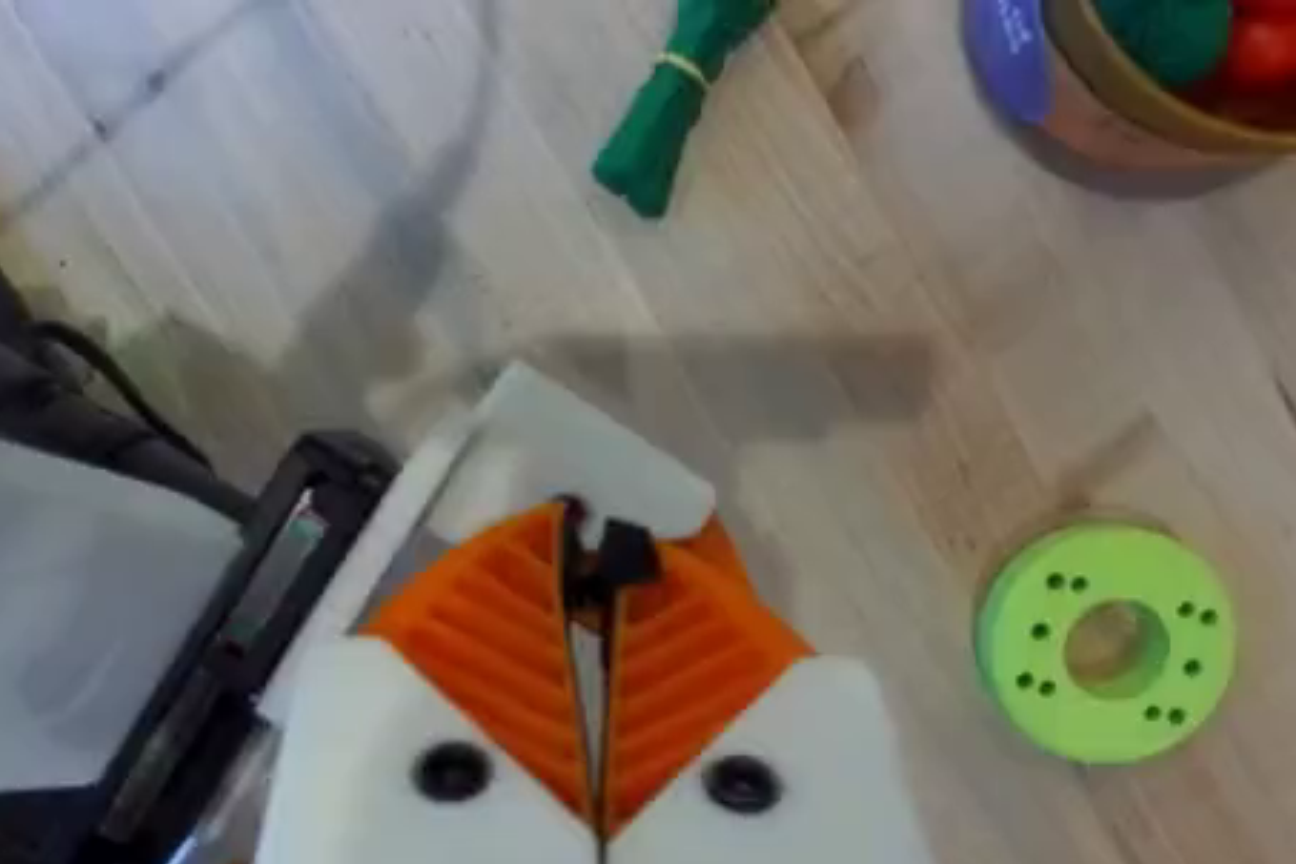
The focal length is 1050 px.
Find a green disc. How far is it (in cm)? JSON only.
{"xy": [1108, 716], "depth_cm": 38.1}
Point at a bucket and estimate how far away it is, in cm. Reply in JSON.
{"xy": [1062, 81], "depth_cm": 30.9}
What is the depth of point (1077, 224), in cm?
37.7
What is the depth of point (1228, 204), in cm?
37.5
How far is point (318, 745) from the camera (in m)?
0.145
